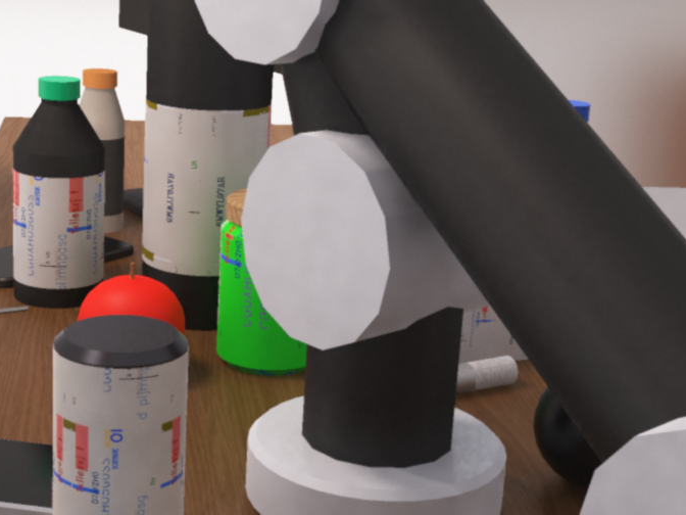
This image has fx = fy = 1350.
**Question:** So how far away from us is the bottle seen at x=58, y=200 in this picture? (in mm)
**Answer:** 944

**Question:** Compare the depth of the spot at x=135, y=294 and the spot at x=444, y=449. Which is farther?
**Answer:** spot at x=135, y=294

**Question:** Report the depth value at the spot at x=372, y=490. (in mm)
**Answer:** 637

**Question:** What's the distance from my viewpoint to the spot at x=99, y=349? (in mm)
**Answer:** 511

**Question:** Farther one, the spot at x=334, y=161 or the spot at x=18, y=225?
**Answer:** spot at x=18, y=225

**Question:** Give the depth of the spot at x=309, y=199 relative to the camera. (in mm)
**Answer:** 626

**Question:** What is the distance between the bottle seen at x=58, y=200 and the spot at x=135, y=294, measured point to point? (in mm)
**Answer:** 155

